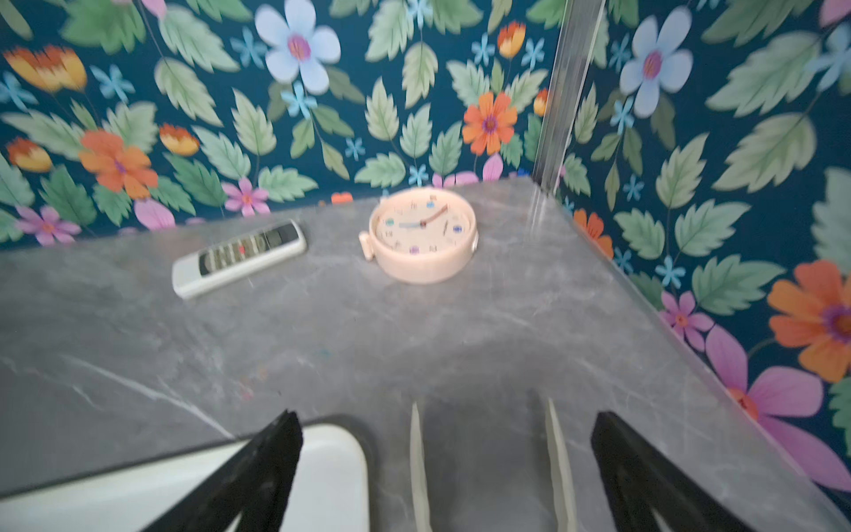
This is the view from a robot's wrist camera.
If someone who confuses left with right were asked to point at the object on the right here, which would they point at, the clock or the remote?
The remote.
Counting sideways only, which of the clock or the remote sits farther from the right side of the frame?
The remote.
